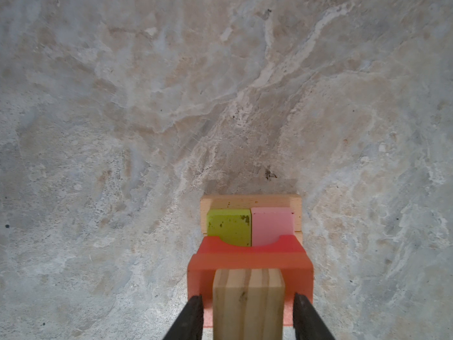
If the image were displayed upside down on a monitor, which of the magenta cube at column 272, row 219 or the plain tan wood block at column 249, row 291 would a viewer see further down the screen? the magenta cube
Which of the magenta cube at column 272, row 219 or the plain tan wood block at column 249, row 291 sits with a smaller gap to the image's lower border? the plain tan wood block
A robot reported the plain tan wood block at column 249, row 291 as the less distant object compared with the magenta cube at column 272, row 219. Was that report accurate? yes
